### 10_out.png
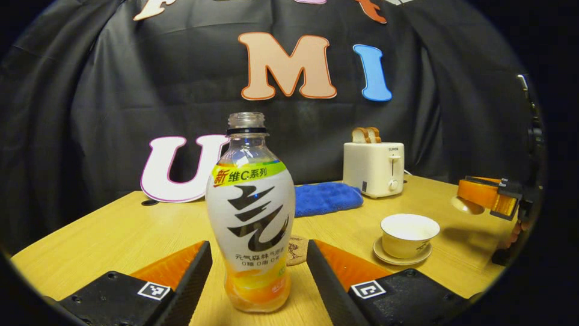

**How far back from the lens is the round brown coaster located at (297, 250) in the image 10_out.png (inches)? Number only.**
10

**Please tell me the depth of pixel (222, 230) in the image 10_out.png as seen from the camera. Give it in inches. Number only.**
5

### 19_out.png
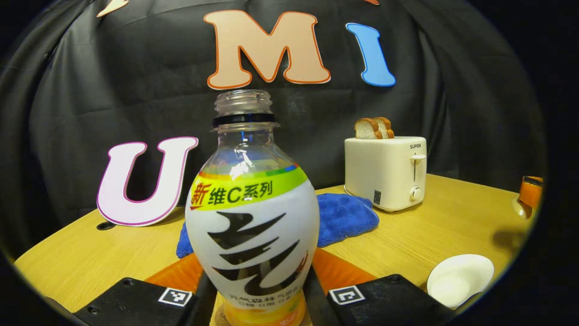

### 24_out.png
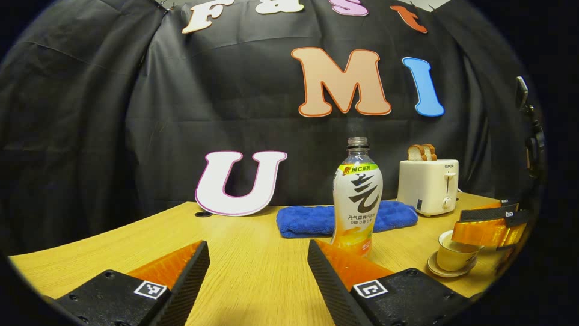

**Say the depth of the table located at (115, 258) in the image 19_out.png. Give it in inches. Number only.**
7

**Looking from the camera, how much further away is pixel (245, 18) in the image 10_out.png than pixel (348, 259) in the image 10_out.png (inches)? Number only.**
18

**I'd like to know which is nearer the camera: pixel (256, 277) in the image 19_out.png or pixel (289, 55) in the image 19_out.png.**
pixel (256, 277) in the image 19_out.png

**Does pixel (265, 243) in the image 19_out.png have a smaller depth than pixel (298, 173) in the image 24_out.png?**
Yes

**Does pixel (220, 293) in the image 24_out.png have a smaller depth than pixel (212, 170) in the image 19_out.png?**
No

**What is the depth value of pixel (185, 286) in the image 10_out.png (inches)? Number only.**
3

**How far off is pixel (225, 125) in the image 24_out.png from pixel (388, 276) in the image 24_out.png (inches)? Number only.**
31

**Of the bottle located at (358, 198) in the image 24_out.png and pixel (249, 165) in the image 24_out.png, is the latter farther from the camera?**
Yes

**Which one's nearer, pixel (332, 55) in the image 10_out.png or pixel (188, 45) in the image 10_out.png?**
pixel (188, 45) in the image 10_out.png

